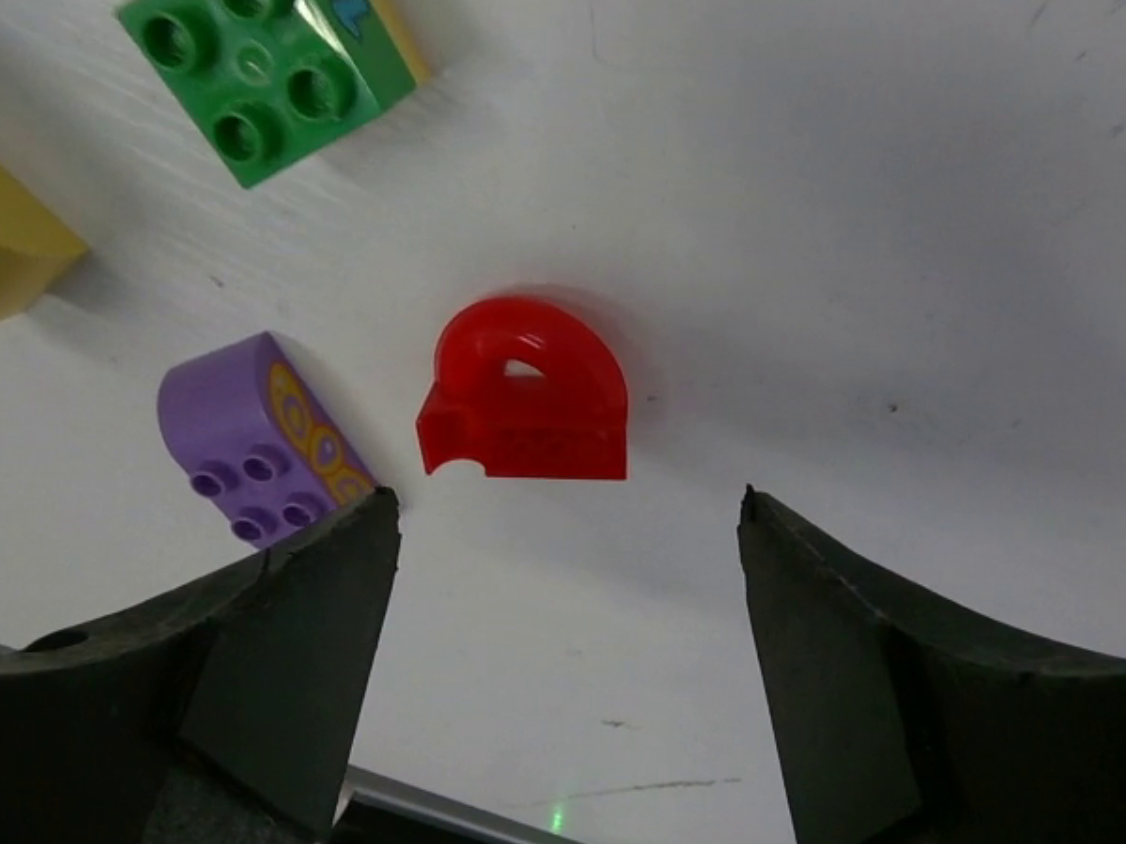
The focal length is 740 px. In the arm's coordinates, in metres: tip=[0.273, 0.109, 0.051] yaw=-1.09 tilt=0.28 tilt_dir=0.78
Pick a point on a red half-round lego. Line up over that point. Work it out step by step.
Red half-round lego: at (527, 391)
Spot straight below the gripper: (577, 444)
Offset right in the image ~ -0.012 m
Offset up in the image ~ 0.006 m
Image right, in the arm's axes = (cos(yaw), sin(yaw)) = (cos(-1.09), sin(-1.09)) = (0.462, -0.887)
Image up, in the arm's axes = (-sin(yaw), cos(yaw)) = (0.887, 0.462)
Move = offset right * image right + offset up * image up = -0.012 * (0.462, -0.887) + 0.006 * (0.887, 0.462) = (0.000, 0.013) m
Goal = tip + move = (0.273, 0.109) + (0.000, 0.013) = (0.273, 0.122) m
Distance to move = sqrt(0.000**2 + 0.013**2) = 0.013 m
Lined up before the move (within 0.02 m)? 0.013 < 0.02, so yes
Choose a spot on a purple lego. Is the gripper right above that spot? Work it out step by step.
Purple lego: at (258, 442)
Spot straight below the gripper: (577, 444)
Offset right in the image ~ -0.077 m
Offset up in the image ~ -0.005 m
Image right, in the arm's axes = (cos(yaw), sin(yaw)) = (cos(-1.09), sin(-1.09)) = (0.462, -0.887)
Image up, in the arm's axes = (-sin(yaw), cos(yaw)) = (0.887, 0.462)
Move = offset right * image right + offset up * image up = -0.077 * (0.462, -0.887) + (-0.005) * (0.887, 0.462) = (-0.040, 0.066) m
Goal = tip + move = (0.273, 0.109) + (-0.040, 0.066) = (0.233, 0.175) m
Distance to move = sqrt((-0.040)**2 + 0.066**2) = 0.077 m
Lined up (within 0.02 m)? 0.077 >= 0.02, so no
